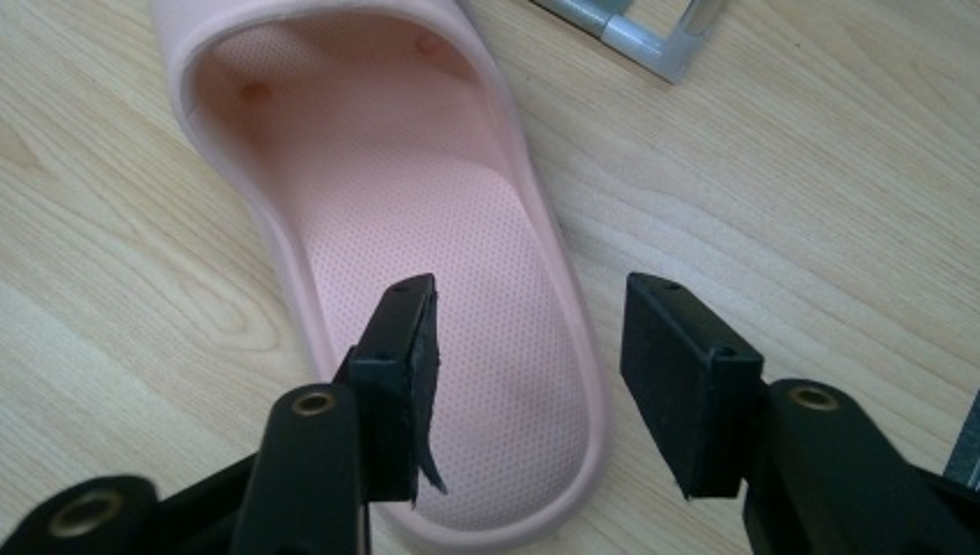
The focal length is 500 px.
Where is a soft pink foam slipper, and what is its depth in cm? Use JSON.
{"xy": [340, 98], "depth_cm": 18.0}
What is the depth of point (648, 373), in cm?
9.3
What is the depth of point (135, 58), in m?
0.201
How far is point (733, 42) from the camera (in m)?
0.207
